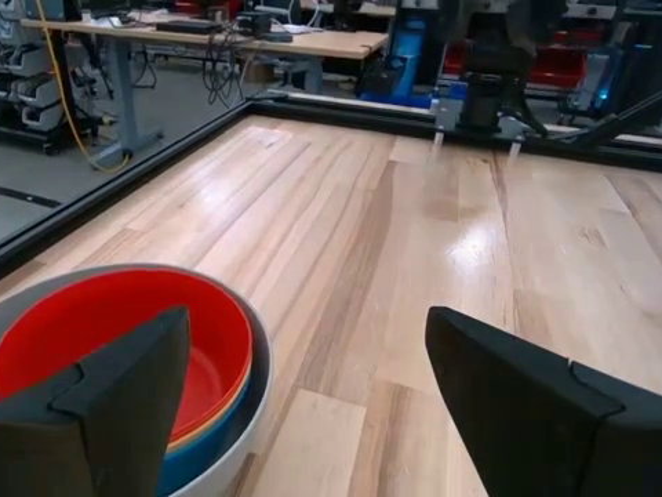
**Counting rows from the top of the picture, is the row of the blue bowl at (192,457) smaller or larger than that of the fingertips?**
The row number is larger for the blue bowl at (192,457).

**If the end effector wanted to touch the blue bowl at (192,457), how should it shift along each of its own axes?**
Move the gripper 42 mm to the left, 82 mm down and 43 mm forward.

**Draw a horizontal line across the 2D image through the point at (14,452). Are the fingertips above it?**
Yes.

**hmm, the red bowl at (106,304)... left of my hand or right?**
Easy: left.

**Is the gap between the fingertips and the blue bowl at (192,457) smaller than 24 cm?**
yes

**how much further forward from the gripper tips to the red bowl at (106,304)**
135 mm ahead.

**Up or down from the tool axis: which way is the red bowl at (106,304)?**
To aim directly at the red bowl at (106,304), the end effector must shift, in its own frame, down.

